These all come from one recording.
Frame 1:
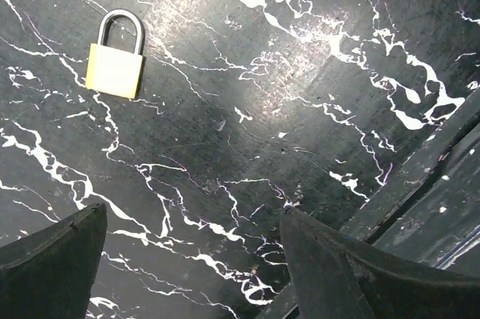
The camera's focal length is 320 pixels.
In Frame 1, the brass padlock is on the left.
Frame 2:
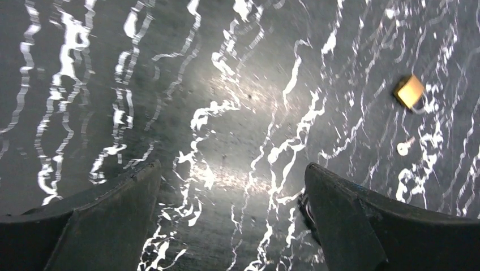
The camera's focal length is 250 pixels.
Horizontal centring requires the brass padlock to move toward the left.
